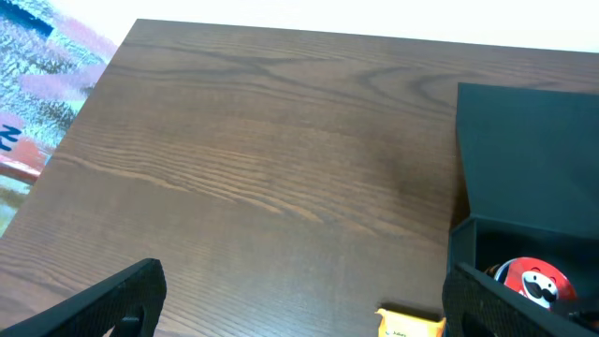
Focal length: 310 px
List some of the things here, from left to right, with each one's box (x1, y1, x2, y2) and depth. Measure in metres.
dark green box: [448, 83, 599, 297], 0.386 m
red Pringles can: [486, 257, 577, 310], 0.268 m

